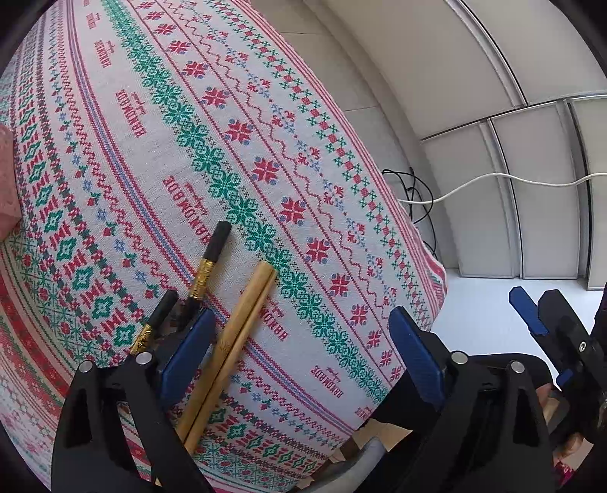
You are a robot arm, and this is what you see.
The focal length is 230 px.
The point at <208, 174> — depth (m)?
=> That's 0.112 metres.
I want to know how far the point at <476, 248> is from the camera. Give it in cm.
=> Looks like 52.1 centimetres.
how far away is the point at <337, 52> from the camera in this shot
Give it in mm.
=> Roughly 516 millimetres from the viewpoint.
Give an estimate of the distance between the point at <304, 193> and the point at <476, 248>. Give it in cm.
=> I'd say 61.5 centimetres.
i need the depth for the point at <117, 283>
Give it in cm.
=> Approximately 8.7 centimetres.
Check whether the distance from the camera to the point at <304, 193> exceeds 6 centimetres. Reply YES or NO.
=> YES
